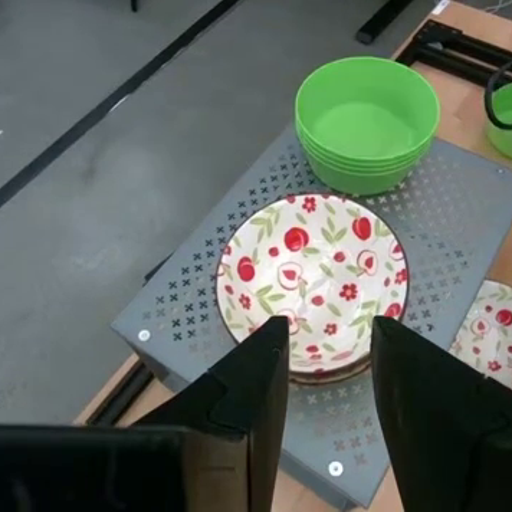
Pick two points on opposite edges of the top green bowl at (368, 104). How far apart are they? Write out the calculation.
Real size ≈ 12.4 cm
Edges: (295, 103), (439, 114)
Apparent size = √((439 − 295)² + (114 − 103)²) = 144 px
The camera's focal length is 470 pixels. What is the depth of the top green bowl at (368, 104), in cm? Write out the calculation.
Distance = focal length × real size ÷ apparent size = 470 × 12.4 ÷ 144 = 40.5 cm
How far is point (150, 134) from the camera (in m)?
1.821
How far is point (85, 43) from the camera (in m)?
2.106
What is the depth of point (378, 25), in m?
2.167
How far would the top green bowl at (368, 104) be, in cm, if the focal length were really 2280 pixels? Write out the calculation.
Distance = focal length × real size ÷ apparent size = 2280 × 12.4 ÷ 144 = 196.3 cm
